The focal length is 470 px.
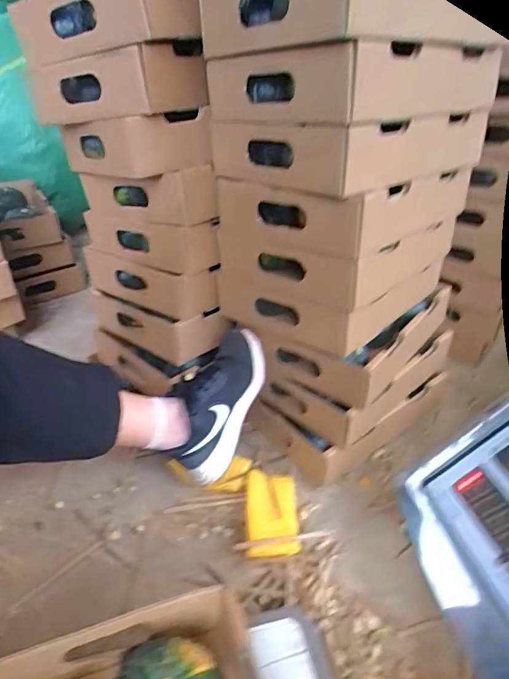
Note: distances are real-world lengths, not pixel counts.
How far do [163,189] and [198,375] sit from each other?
0.854 ft

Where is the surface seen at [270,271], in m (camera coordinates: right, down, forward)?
(0.022, -0.091, 0.630)

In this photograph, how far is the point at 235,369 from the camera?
26.91 inches

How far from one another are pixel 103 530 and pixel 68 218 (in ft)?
3.252

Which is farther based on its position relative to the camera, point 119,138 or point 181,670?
point 119,138

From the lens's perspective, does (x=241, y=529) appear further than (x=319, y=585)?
Yes

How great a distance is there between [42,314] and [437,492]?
1.009m

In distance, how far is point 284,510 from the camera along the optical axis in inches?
24.64

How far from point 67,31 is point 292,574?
2.337 ft

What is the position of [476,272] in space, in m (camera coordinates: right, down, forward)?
(0.408, -0.124, 0.863)

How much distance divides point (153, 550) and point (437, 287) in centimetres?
59.7

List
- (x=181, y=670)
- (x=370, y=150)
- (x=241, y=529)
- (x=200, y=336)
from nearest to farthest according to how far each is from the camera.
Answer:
(x=181, y=670)
(x=370, y=150)
(x=241, y=529)
(x=200, y=336)

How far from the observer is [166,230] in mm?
636

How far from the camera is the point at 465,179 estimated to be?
0.669m

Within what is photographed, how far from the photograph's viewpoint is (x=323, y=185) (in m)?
0.499

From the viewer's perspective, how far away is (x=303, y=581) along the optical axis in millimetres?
572

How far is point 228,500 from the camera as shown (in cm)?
66.5

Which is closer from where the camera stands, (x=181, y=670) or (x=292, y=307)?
(x=181, y=670)

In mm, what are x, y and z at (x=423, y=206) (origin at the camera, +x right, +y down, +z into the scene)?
(222, -174, 615)

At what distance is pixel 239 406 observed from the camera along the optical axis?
684 millimetres

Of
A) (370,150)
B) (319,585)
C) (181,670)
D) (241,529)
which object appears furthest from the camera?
(241,529)

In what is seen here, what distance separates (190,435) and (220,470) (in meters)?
0.067

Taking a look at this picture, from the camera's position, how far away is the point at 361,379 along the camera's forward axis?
0.602 metres
